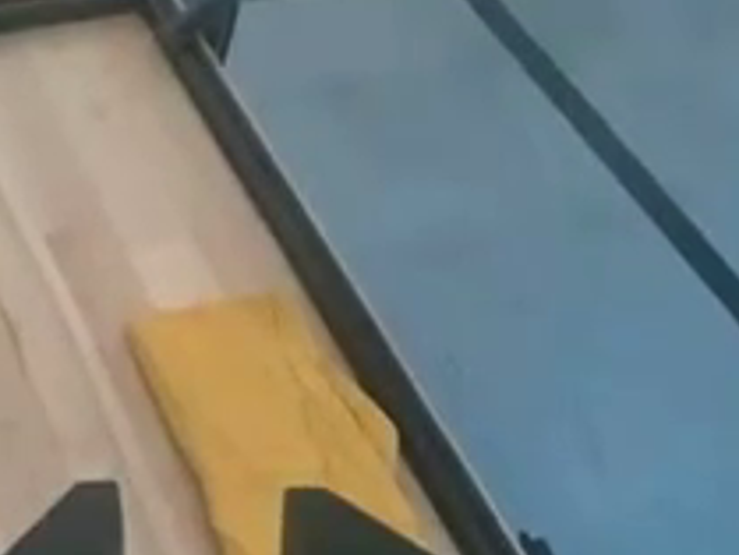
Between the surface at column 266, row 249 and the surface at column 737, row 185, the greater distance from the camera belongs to the surface at column 737, row 185.
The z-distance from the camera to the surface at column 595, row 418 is 1.91 meters.
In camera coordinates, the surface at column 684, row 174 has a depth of 2.36 meters.
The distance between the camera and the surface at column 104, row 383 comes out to 0.67 meters.
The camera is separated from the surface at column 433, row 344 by 1.90 meters.
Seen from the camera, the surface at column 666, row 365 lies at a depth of 2.03 meters.
